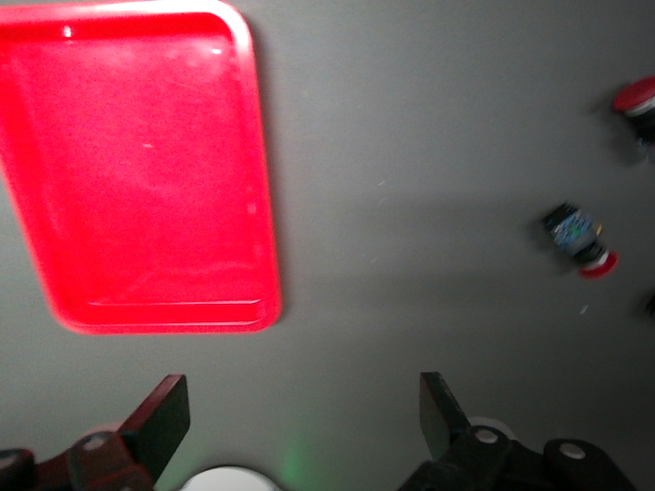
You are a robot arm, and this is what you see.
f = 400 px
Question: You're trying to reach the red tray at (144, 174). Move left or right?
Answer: left

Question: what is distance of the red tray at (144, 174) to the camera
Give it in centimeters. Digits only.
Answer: 41.8

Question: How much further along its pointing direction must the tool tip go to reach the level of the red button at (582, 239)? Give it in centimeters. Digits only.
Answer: 24.4

